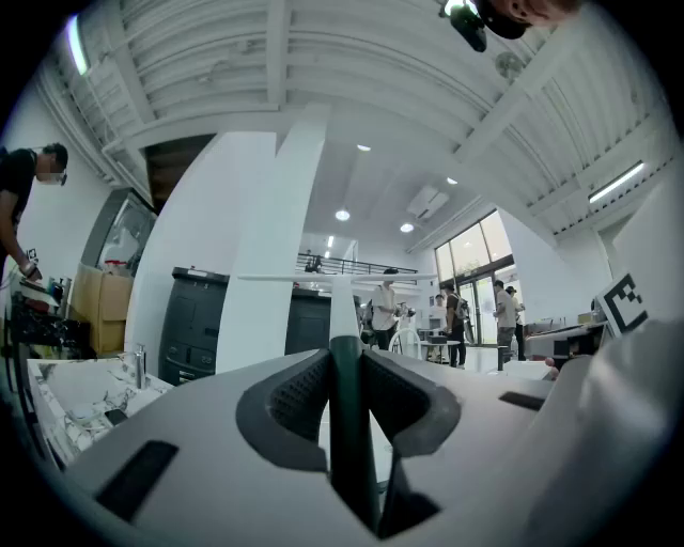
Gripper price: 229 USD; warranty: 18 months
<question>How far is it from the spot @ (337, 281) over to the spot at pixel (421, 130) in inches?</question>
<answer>Roughly 69.6in in a straight line.</answer>
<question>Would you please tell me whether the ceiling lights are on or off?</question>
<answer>Switched on</answer>
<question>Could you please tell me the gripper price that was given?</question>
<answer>The gripper price given is 229 USD.</answer>
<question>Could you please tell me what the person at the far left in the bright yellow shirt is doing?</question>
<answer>The person at the far left is actually wearing a dark shirt, and is looking down with their hands in front of them.</answer>
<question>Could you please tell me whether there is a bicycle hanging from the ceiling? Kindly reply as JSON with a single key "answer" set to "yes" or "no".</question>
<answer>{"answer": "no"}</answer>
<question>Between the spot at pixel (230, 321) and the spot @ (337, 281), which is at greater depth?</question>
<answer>That would be the spot at pixel (230, 321).</answer>
